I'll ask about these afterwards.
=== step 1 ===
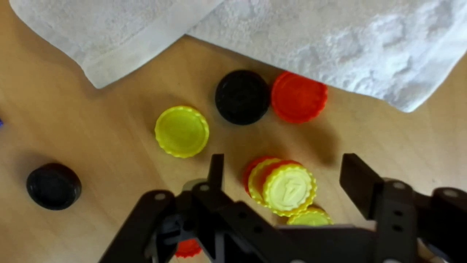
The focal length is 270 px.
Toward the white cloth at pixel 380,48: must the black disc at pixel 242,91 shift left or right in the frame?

right

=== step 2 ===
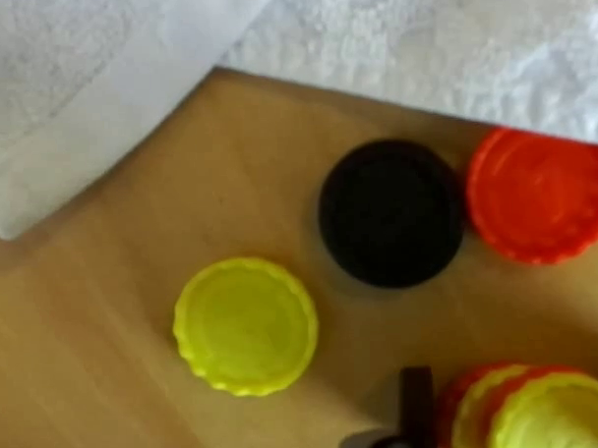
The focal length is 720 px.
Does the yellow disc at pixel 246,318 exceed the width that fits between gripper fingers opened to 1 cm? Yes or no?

yes

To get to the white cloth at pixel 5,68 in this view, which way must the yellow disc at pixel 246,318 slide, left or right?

left

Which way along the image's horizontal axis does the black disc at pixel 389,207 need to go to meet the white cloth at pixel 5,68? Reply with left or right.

left

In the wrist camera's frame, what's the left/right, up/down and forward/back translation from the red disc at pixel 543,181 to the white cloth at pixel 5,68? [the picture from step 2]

10.5 cm left / 2.0 cm up / 1.1 cm back

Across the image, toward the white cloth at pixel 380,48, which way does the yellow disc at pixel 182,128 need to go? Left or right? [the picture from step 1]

right

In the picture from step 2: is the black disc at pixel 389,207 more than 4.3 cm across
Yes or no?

no

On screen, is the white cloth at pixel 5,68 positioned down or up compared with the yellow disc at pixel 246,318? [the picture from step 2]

up

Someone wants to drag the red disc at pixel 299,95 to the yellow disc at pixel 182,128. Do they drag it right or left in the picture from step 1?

left

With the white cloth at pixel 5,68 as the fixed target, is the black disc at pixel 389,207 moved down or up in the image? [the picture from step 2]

up

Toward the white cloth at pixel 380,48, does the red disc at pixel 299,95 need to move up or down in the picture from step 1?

up

